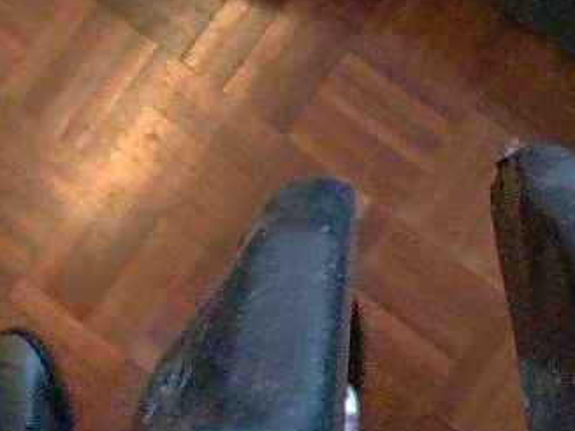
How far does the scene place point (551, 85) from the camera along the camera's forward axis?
645 millimetres

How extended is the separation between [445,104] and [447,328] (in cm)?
21.4

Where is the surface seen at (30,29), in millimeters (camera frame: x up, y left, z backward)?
(182, 248, -711)

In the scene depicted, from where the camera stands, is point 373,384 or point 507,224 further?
point 373,384

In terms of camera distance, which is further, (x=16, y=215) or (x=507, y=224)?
(x=16, y=215)

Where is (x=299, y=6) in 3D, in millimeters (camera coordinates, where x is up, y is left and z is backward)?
(203, -11, -676)

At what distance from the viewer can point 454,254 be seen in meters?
0.662

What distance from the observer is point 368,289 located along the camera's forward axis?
2.234 ft

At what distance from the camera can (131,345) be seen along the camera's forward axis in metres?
0.701

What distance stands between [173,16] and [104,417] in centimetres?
38.5

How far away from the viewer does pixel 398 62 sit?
2.188 feet

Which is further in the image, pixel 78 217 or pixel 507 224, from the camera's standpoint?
pixel 78 217

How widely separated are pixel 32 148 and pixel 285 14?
0.900 ft

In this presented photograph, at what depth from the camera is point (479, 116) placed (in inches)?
25.90

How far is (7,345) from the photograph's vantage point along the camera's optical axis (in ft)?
2.352

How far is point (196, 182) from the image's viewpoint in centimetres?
69.0

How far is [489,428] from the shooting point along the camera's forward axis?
667 millimetres

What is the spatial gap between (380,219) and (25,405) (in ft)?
1.214

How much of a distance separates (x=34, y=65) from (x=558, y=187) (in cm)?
70.5

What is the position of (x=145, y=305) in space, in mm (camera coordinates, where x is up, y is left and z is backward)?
(-84, 133, -699)

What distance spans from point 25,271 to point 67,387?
11.6cm
